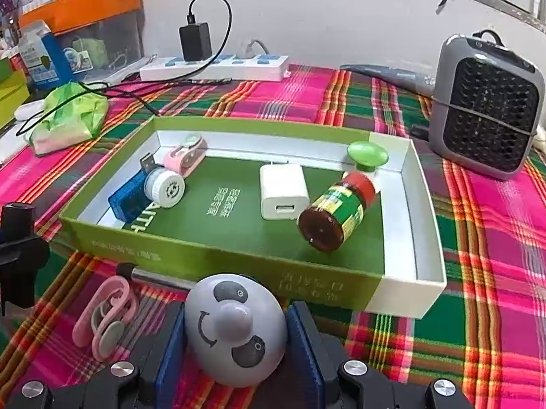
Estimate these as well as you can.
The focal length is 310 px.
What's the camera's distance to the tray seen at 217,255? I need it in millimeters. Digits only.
157

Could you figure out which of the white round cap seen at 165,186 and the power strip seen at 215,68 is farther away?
power strip

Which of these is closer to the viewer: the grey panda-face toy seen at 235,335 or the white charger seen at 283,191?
grey panda-face toy

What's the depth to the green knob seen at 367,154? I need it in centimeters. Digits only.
21.1

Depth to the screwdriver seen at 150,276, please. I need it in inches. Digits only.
6.6

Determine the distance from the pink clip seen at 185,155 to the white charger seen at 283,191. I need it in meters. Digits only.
0.093

